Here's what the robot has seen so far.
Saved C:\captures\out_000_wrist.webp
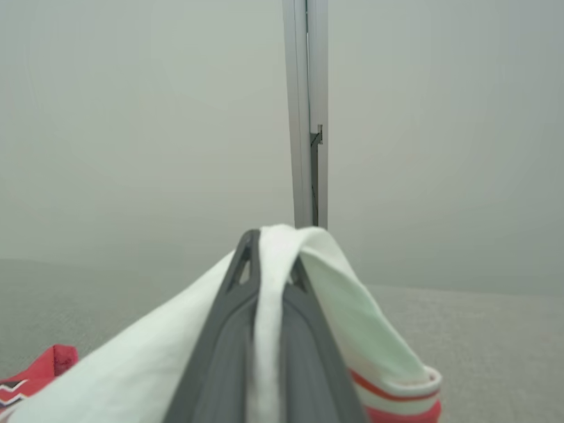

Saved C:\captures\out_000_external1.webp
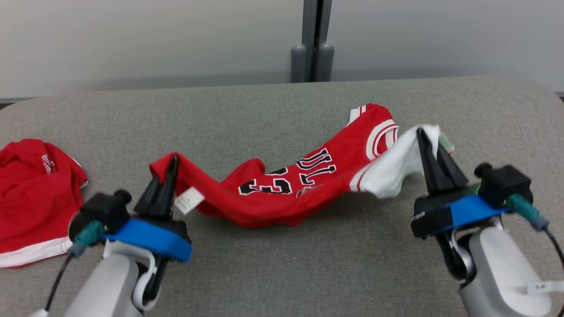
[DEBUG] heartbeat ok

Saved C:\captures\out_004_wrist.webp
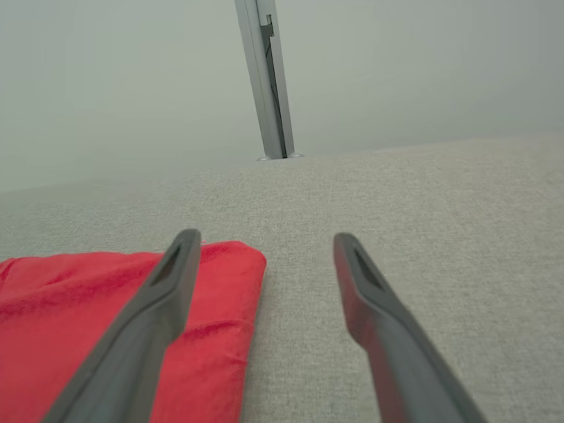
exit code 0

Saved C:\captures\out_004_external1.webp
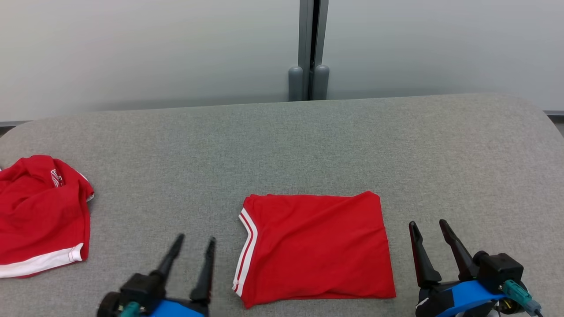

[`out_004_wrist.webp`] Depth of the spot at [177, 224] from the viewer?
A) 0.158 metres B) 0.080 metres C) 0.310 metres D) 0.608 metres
C) 0.310 metres
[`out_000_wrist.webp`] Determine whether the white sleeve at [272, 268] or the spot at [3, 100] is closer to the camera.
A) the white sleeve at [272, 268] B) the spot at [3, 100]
A) the white sleeve at [272, 268]
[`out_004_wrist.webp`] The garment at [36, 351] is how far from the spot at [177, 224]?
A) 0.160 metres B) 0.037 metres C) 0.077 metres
A) 0.160 metres
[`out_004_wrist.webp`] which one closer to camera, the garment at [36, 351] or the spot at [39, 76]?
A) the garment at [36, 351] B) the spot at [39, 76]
A) the garment at [36, 351]
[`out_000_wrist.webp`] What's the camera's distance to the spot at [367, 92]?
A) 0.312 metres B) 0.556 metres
B) 0.556 metres
